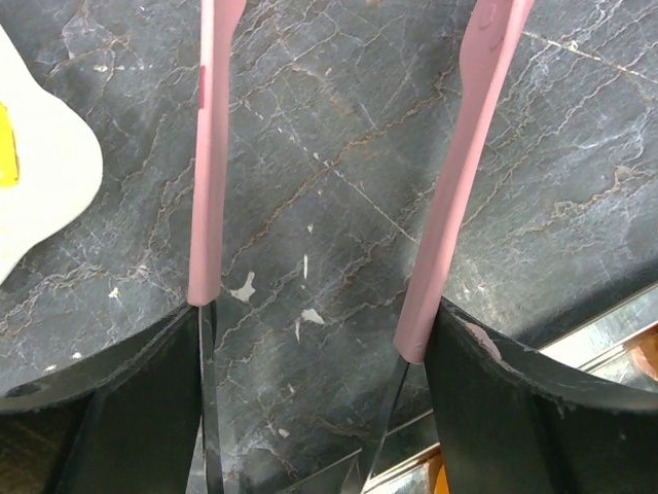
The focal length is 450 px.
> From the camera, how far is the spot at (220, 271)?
15.3 cm.
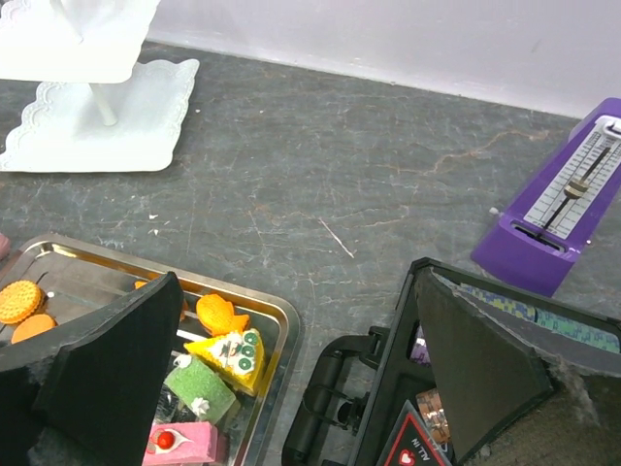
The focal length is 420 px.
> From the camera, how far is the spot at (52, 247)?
49.2 cm.
